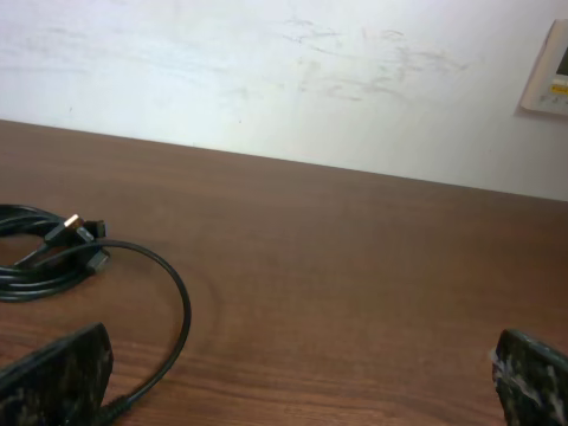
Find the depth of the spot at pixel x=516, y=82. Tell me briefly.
Depth: 552mm.
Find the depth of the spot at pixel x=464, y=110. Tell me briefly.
Depth: 578mm.
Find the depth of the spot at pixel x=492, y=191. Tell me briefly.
Depth: 641mm.
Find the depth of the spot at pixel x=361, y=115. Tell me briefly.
Depth: 593mm.
